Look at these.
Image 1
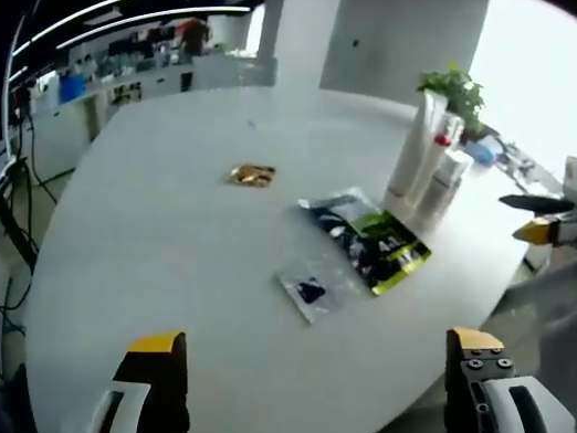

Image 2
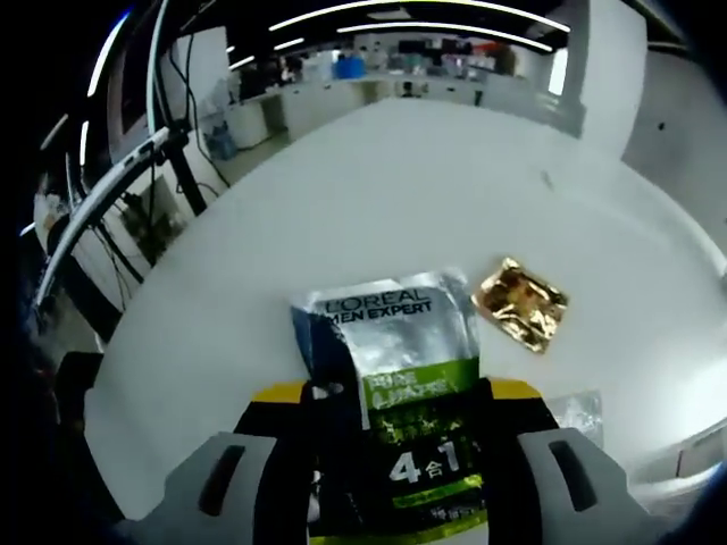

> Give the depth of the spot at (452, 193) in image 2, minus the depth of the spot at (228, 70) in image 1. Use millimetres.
-776mm
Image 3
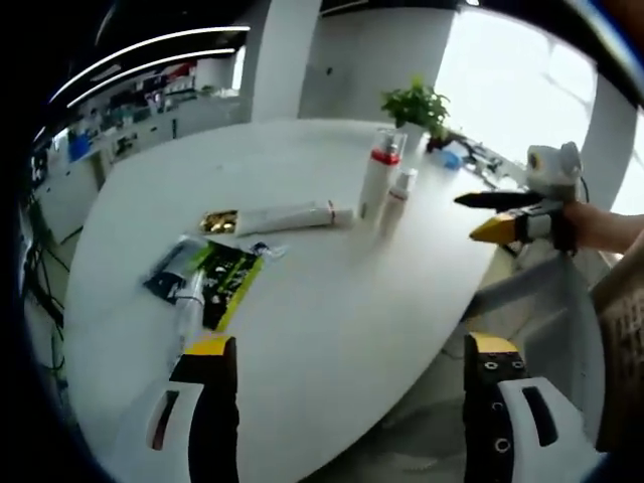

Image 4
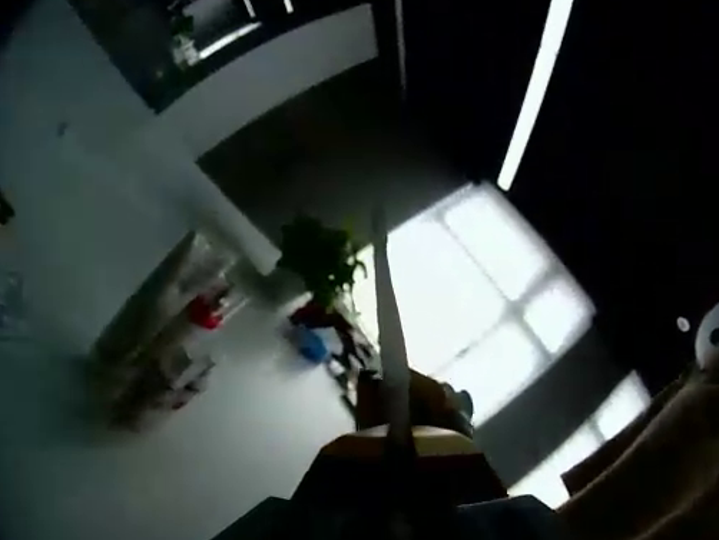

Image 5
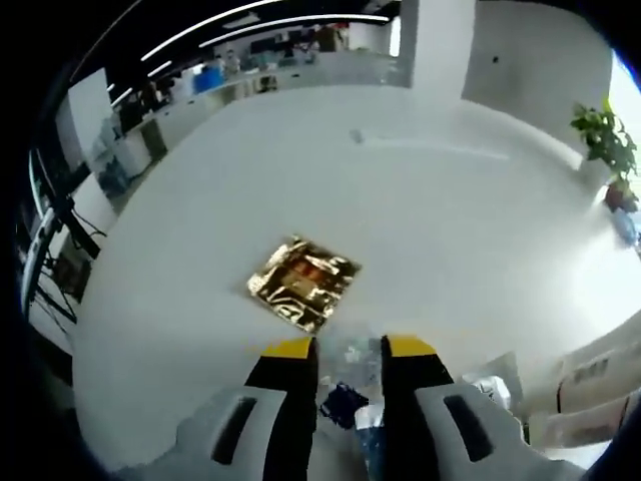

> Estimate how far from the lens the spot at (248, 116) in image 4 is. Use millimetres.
2471mm
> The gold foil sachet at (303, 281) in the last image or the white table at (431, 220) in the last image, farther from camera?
the white table
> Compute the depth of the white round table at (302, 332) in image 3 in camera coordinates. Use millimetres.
210mm
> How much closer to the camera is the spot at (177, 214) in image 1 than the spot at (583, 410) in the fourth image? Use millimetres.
1494mm
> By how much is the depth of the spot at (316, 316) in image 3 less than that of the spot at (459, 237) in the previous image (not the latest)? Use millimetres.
2229mm
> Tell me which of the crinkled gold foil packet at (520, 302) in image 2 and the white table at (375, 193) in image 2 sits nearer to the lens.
the crinkled gold foil packet
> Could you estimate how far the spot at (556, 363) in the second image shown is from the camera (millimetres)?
119mm
